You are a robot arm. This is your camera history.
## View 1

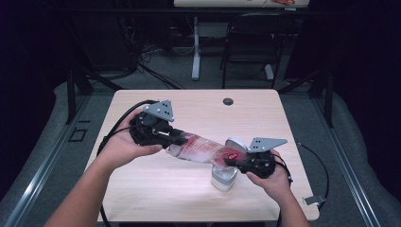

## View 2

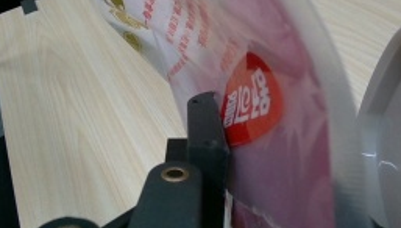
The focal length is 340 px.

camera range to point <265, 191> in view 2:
3.2 in
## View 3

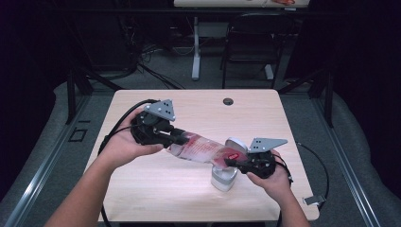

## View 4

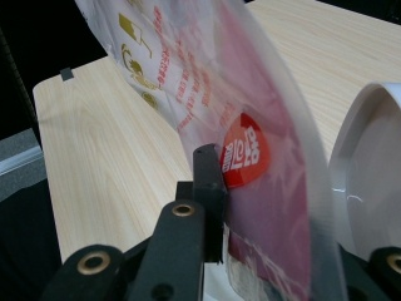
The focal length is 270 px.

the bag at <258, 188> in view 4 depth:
2.9 in
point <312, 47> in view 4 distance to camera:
17.7 in
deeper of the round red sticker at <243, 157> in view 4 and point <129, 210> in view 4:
Point <129, 210> in view 4
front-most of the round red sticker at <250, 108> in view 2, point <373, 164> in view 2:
The round red sticker at <250, 108> in view 2
